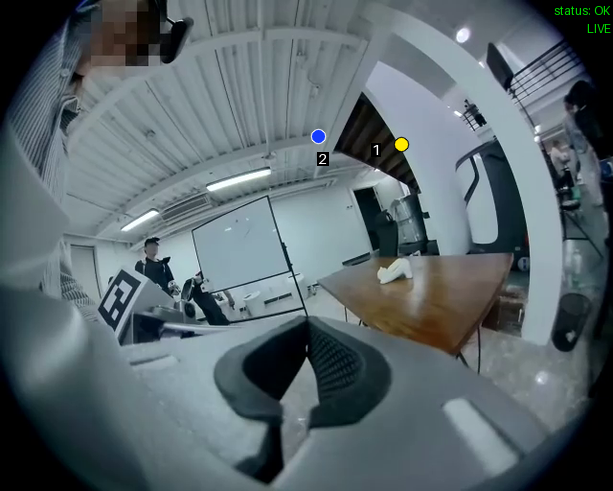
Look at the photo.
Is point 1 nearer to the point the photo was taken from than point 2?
Yes
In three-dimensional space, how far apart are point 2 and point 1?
Approx. 1.64 m
